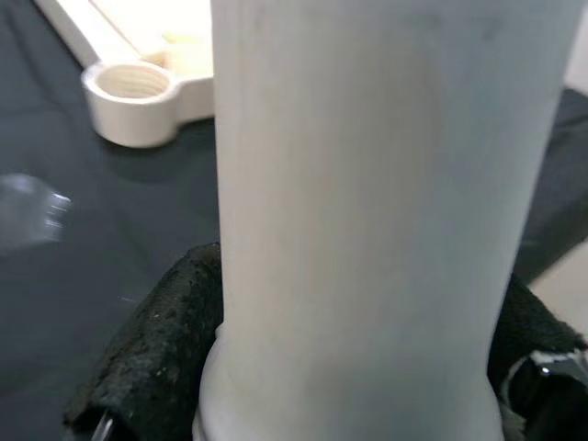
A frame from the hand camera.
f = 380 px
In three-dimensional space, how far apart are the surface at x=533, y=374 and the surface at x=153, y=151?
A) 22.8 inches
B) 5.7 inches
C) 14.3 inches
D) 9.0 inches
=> D) 9.0 inches
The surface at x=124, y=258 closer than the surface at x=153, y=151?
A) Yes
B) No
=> A) Yes
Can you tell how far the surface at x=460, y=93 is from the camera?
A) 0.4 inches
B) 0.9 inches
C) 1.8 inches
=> C) 1.8 inches
